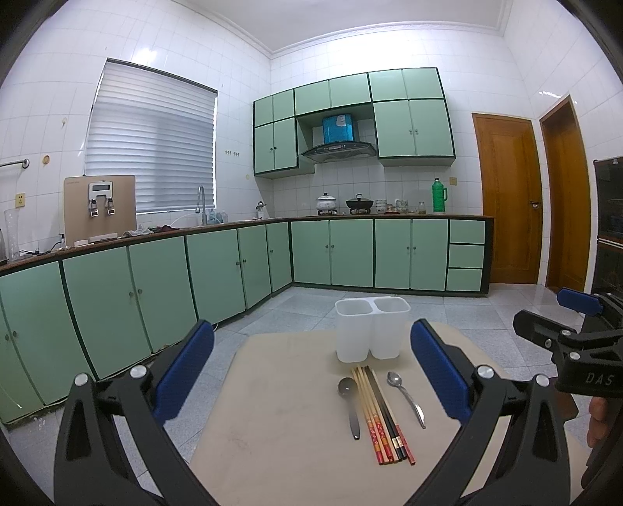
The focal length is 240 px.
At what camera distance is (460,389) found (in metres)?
0.066

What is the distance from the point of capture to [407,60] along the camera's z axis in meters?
2.171

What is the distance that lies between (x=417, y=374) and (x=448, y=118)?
2422mm

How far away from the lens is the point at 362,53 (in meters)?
2.383

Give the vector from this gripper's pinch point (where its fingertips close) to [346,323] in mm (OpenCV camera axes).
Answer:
(64, 94, 313)

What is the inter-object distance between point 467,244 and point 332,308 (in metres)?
1.402

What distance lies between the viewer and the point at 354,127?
2561 mm

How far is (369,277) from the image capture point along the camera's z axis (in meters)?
2.401

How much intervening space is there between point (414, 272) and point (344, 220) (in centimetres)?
87.2

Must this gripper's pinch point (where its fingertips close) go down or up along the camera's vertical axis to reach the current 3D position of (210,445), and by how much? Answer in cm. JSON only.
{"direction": "down", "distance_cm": 24.5}

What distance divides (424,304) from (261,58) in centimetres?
401.1

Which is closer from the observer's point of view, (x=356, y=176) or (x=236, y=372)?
(x=236, y=372)

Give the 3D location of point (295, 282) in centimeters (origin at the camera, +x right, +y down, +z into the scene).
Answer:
(-20.9, 30.4, 278.4)

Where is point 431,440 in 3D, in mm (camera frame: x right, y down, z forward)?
(170, 266, 237)

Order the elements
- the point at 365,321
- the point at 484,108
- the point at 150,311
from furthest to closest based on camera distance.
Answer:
1. the point at 484,108
2. the point at 150,311
3. the point at 365,321

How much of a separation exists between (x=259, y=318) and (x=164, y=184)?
1449 mm

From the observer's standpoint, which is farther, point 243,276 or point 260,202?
point 260,202

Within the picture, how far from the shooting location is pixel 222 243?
1.733 meters

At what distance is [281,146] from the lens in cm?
265.3

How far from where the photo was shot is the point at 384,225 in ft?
7.329

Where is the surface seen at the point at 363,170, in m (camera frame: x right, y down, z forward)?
(0.608, -1.042, 2.743)

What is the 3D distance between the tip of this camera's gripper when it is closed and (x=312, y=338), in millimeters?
482

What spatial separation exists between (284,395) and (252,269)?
1765 millimetres

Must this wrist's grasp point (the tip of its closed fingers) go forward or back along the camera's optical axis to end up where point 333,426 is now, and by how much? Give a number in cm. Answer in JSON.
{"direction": "forward", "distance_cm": 17.1}

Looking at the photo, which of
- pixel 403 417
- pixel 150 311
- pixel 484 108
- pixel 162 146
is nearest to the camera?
pixel 403 417

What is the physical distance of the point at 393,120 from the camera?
206.2 cm
